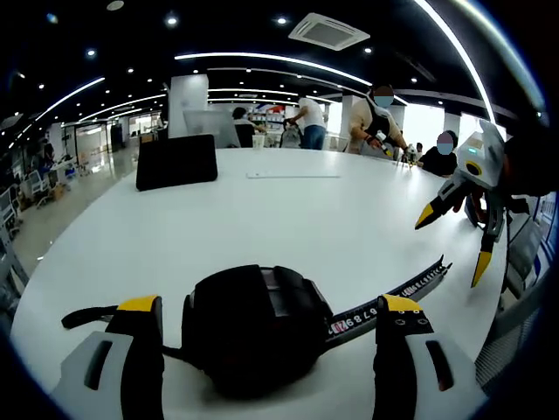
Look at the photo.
camera range to the black tape measure at (252, 328):
0.06 m
viewer distance to point (345, 97):
5.16 m
camera range to point (316, 70):
3.75 m
point (177, 122) distance to camera:
4.01 m
point (305, 199) camera distance:
0.40 m
camera range to point (343, 72):
3.41 m
